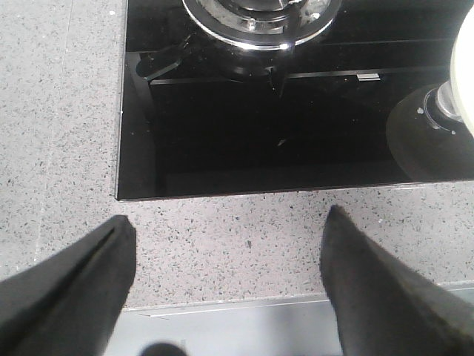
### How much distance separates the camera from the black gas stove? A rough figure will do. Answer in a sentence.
Its depth is about 14 inches.

